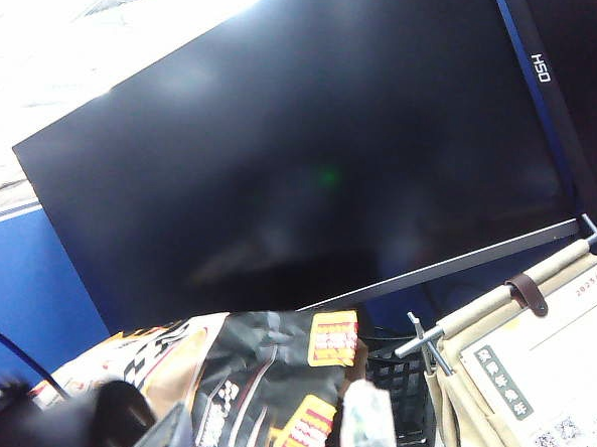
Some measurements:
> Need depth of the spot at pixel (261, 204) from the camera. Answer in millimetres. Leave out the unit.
570
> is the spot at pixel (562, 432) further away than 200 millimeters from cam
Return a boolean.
True
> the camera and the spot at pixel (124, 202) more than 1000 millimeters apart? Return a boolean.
False
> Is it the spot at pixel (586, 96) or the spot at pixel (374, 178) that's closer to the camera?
spot at pixel (586, 96)
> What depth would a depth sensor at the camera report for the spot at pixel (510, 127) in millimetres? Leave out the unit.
462
